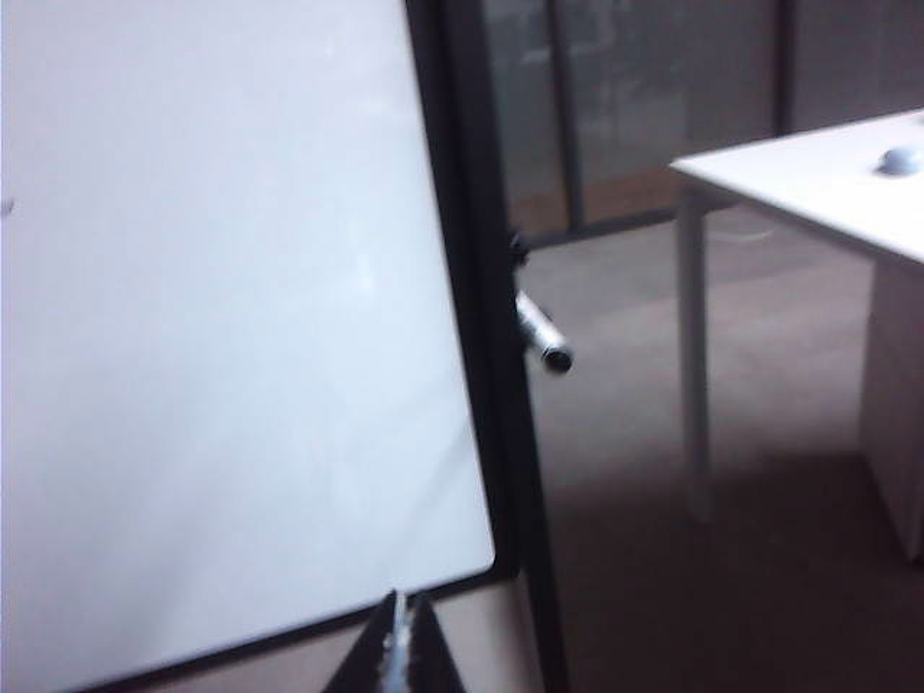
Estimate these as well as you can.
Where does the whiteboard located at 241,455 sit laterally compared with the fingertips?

left 13.6 centimeters

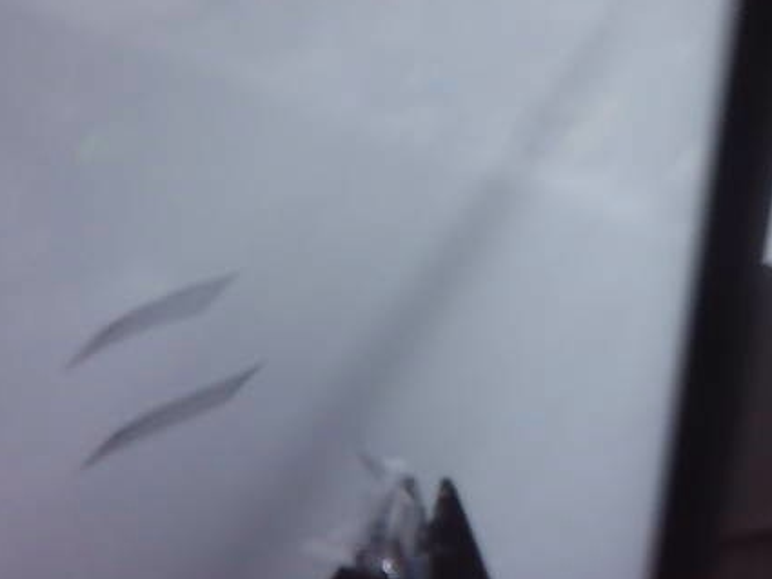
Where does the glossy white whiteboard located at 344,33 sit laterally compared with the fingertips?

left 3.1 centimeters

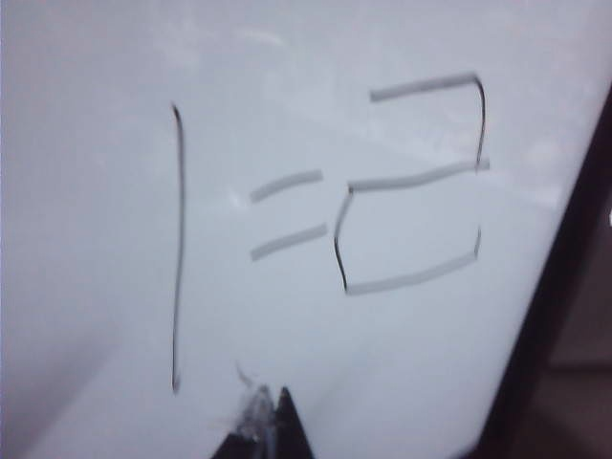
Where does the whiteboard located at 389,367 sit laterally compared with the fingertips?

right 5.7 centimeters

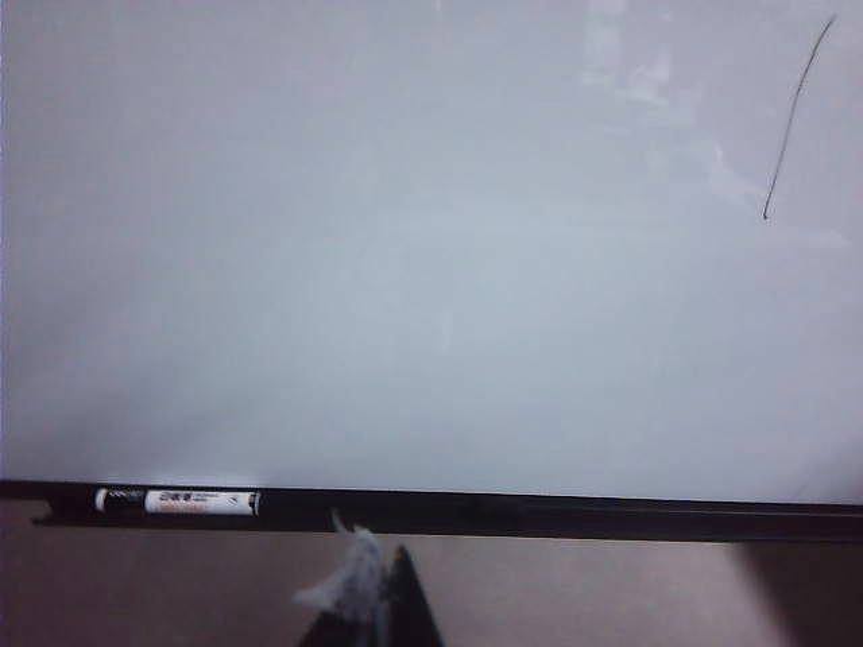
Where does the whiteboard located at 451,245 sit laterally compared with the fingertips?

right 1.1 centimeters

